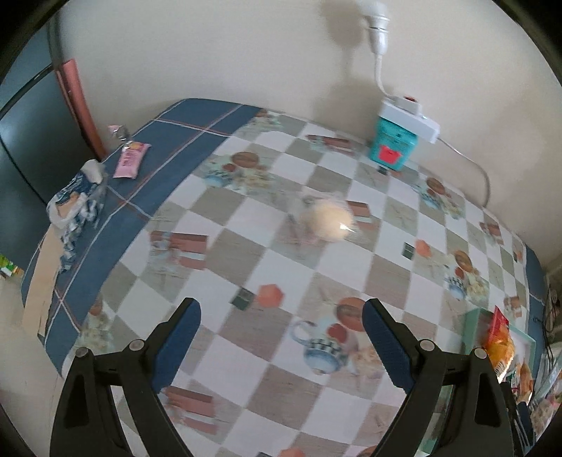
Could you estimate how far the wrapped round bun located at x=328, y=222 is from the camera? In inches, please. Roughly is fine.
about 10 inches
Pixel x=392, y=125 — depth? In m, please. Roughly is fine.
about 0.31 meters
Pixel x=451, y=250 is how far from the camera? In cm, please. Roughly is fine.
about 29 centimeters
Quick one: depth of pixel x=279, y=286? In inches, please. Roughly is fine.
about 10 inches
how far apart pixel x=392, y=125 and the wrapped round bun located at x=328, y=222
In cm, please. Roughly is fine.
about 25 centimeters
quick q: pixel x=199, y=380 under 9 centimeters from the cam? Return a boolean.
false
